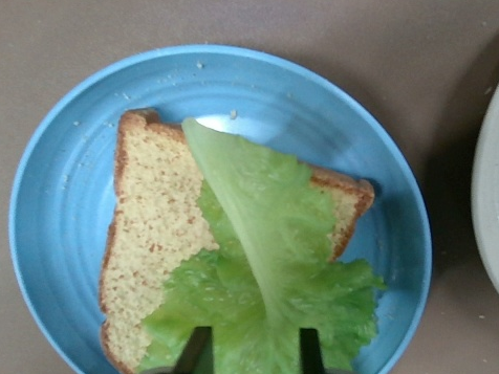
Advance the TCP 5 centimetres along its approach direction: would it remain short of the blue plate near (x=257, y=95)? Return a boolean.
False

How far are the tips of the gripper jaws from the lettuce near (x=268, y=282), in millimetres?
32 millimetres.

